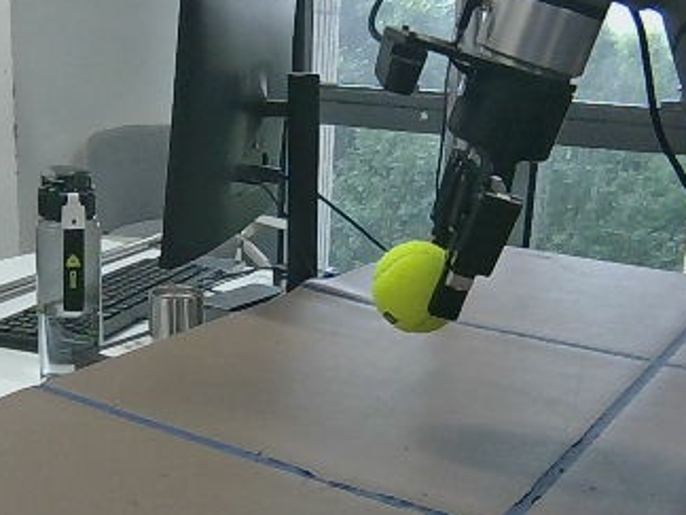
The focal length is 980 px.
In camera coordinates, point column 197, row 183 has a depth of 1093 millimeters.
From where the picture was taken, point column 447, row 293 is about 667 millimeters away.
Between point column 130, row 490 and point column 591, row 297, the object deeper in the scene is point column 591, row 297.
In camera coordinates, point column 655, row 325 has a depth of 1049 millimeters.
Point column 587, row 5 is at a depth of 643 millimeters.
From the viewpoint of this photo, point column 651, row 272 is 1295 millimeters away.
